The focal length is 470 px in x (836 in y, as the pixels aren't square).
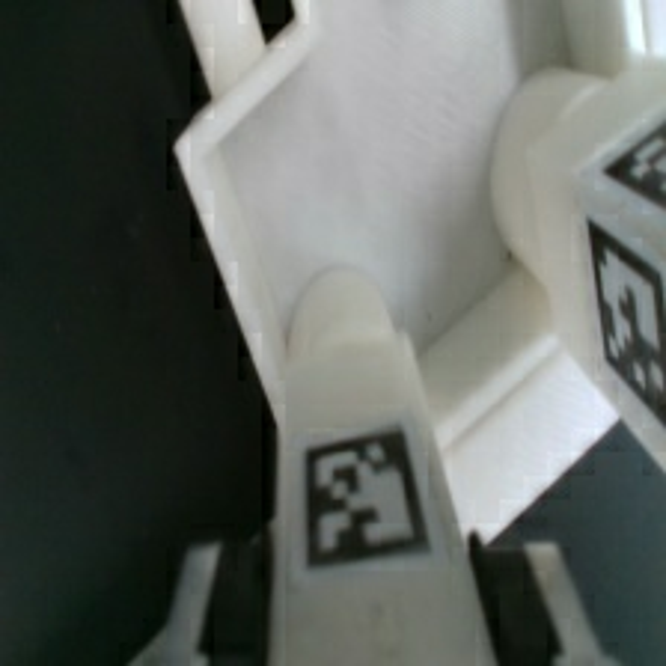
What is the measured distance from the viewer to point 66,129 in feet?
0.410

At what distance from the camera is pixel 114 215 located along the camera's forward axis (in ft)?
0.430

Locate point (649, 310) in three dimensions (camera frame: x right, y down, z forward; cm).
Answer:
(5.5, -0.2, 8.4)

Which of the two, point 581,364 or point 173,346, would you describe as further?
point 173,346

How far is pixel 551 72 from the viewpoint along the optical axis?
133 mm

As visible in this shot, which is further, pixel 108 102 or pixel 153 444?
pixel 153 444

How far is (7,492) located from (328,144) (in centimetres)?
11.5

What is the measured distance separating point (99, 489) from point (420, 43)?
0.123 m

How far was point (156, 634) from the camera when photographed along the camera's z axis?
162 mm

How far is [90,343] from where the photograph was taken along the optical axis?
138mm

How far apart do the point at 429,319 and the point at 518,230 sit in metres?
0.031

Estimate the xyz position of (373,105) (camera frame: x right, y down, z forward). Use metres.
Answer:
(0.010, -0.035, 0.133)

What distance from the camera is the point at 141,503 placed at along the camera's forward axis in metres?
0.151

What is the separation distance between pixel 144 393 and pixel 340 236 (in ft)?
0.214

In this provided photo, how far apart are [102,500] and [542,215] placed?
0.449ft

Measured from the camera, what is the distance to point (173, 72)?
4.93 inches

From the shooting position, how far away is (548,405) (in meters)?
0.129

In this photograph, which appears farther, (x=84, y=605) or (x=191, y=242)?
(x=84, y=605)

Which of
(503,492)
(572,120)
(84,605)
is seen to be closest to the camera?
(572,120)

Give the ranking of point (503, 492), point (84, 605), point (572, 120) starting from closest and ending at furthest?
point (572, 120), point (503, 492), point (84, 605)

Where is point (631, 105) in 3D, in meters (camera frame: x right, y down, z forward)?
(0.065, -0.027, 0.103)

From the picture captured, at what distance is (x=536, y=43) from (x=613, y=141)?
43mm

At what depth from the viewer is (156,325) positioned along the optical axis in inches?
5.47
